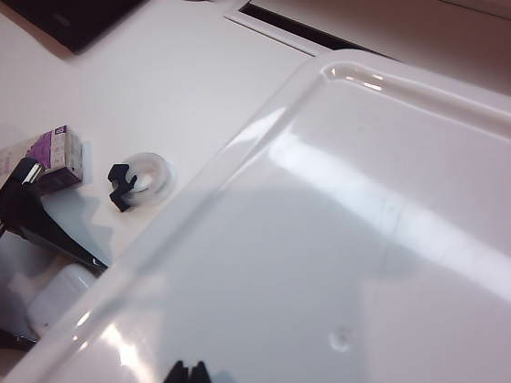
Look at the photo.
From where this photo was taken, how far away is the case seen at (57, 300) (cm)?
It's roughly 31 cm from the lens.
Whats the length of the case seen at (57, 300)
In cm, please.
Roughly 5 cm.
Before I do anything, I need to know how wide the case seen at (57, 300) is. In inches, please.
My estimate is 1 in.
